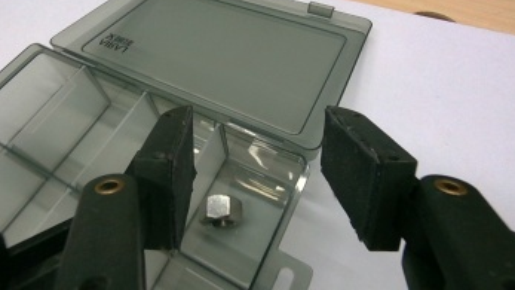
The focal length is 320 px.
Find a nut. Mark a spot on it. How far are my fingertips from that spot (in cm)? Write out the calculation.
Where the fingertips would meet: at (256, 135), depth ≈ 11.2 cm
Nut: at (221, 207), depth ≈ 17.1 cm
Ahead = object depth − fingertip depth = 17.1 − 11.2 = 5.9 cm
Right of the fingertips ≈ -1.3 cm
Down from the fingertips ≈ 4.2 cm
Straight-line distance = √(ahead² + right² + down²) = √(5.9² + (-1.3)² + 4.2²) = 7.4 cm
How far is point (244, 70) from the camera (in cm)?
23.2
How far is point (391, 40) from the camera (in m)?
0.242
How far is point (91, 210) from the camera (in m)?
0.061
